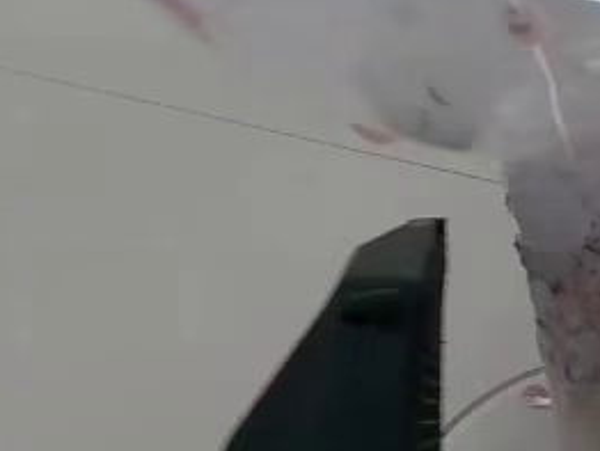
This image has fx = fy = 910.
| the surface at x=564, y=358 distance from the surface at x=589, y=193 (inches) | 0.8 |
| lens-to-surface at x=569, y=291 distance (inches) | 3.0 |
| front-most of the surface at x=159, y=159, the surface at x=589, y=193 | surface at x=589, y=193 |
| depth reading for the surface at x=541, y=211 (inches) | 2.9 |
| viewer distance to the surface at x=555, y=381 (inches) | 3.4 |
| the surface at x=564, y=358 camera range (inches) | 3.2 |
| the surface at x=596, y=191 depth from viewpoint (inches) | 2.7 |
